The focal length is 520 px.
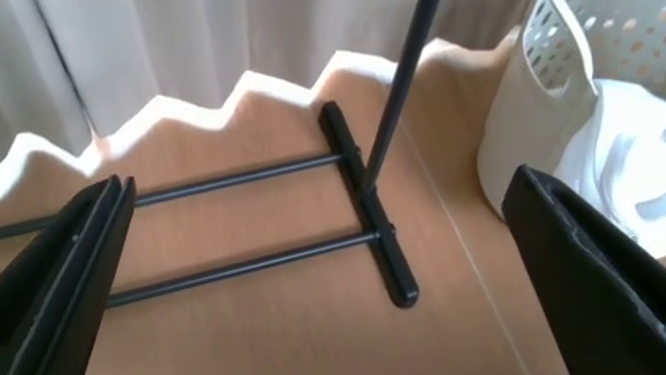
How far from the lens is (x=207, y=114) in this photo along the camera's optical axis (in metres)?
0.996

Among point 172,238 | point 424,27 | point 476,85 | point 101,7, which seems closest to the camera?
point 424,27

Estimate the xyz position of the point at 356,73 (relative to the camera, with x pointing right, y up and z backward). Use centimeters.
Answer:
(4.6, 23.5, -109.0)

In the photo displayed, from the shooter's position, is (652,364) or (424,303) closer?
(652,364)

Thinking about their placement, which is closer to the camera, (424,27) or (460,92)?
(424,27)

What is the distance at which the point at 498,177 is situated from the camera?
888 millimetres

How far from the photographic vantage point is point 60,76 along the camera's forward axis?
76.1cm

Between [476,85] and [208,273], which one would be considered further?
[476,85]

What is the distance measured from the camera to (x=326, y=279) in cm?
84.0

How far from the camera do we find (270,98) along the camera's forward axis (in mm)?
1036

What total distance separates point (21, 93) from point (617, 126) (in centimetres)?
84.5

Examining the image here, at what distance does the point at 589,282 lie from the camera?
168mm

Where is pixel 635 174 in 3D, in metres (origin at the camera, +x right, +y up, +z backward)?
(0.317, 0.013, -0.576)

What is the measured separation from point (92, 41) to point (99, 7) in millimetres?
58

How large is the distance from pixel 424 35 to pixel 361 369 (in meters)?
0.476

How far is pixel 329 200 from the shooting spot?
92.1 cm

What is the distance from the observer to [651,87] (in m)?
0.972

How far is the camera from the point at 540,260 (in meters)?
0.197

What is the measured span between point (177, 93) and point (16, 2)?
331mm

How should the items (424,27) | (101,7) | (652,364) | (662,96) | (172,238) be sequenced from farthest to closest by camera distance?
(662,96) > (172,238) > (101,7) > (424,27) > (652,364)

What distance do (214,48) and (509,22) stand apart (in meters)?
0.625

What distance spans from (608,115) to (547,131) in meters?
0.114

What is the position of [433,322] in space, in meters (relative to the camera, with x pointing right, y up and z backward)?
(0.157, -0.213, -0.822)
